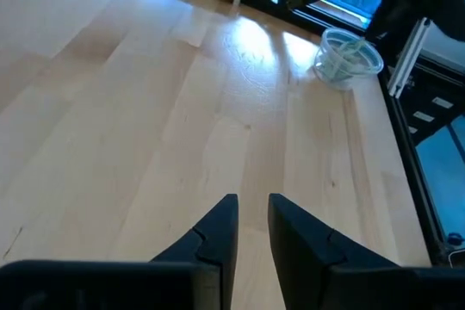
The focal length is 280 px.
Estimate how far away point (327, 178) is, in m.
0.34
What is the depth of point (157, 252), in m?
0.23
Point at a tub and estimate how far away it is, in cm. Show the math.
Location: (346, 56)
Opposite edges: (318, 50), (381, 69)
Span in pixels = √((381 - 318)² + (69 - 50)²) = 66 px
Physical span ≈ 10.0 cm
Depth = focal length · physical span / span in pixels = 280 · 10.0 / 66 = 42.4 cm
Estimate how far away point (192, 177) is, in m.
0.28
